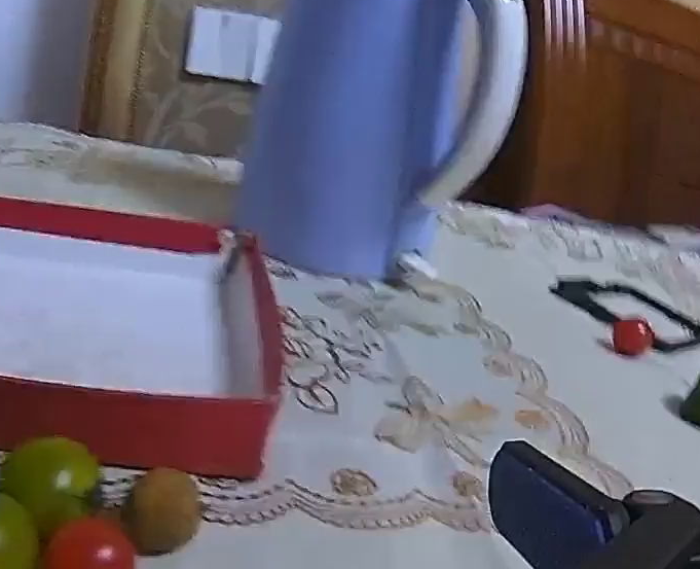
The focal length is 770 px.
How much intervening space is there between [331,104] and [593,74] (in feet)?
2.653

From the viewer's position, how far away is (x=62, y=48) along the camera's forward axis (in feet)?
3.238

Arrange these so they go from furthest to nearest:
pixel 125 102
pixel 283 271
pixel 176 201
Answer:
pixel 125 102 > pixel 176 201 > pixel 283 271

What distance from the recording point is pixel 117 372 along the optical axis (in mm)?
324

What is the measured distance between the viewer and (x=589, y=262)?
695 mm

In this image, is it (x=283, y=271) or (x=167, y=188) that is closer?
(x=283, y=271)

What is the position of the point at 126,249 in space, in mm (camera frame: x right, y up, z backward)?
(-125, 20, -420)

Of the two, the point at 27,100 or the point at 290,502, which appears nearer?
the point at 290,502

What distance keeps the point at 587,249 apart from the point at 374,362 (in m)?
0.415

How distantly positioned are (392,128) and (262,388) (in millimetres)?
241

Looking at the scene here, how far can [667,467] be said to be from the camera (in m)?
0.355

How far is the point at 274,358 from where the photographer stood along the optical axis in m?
0.311

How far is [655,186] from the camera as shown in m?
1.251

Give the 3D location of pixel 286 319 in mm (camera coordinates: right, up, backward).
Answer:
(-35, -19, -425)

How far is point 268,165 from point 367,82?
0.089 m

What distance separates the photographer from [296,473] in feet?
0.953

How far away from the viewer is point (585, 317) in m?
0.544

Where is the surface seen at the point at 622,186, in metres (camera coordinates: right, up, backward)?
(0.454, 0.158, -1.214)

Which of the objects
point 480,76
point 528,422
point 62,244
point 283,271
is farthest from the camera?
point 283,271

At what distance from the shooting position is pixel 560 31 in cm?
111.5

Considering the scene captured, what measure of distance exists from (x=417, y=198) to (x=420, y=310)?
0.238 feet

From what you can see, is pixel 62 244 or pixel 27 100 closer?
pixel 62 244

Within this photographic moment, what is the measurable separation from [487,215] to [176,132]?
0.460m
